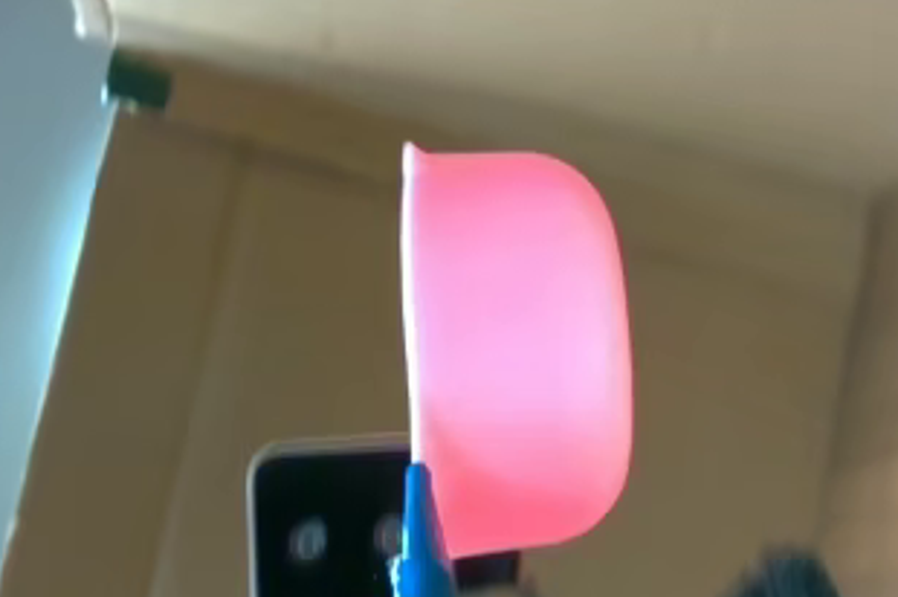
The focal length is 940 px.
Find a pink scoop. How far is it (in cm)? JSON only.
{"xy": [514, 291], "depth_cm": 12.6}
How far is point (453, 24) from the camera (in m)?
0.793
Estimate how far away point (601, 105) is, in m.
0.872
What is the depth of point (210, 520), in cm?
85.2
